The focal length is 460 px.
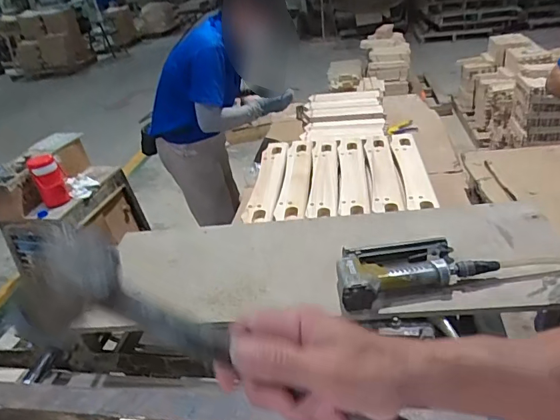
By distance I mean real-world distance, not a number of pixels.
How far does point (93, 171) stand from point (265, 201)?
154.7 centimetres

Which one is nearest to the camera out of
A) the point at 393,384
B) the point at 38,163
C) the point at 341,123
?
the point at 393,384

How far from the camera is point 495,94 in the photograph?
252.9 cm

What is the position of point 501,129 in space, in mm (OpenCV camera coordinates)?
(1220, -447, 2519)

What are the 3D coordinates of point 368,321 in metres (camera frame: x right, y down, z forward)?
(0.135, 0.169, 0.695)

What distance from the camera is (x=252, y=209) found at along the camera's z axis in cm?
110.5

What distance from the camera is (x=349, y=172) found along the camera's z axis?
122.5 cm

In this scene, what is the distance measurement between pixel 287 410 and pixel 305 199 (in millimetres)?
796

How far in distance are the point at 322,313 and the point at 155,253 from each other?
2.208ft

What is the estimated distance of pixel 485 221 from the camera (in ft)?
2.690

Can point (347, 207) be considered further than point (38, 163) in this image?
No

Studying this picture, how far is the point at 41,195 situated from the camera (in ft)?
6.897

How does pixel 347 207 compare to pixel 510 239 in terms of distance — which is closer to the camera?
pixel 510 239

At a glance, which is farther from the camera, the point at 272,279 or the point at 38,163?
the point at 38,163

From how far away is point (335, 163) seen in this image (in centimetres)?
128.5

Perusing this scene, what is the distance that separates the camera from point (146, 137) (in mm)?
1907

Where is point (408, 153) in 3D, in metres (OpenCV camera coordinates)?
(0.368, -0.163, 1.308)

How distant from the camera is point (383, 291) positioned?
0.703 metres

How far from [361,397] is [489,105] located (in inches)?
105.76

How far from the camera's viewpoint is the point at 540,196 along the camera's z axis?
109.7cm

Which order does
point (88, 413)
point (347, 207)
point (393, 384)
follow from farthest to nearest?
point (347, 207) > point (88, 413) > point (393, 384)

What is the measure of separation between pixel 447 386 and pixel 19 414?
0.637 metres

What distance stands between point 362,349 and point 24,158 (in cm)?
237.4
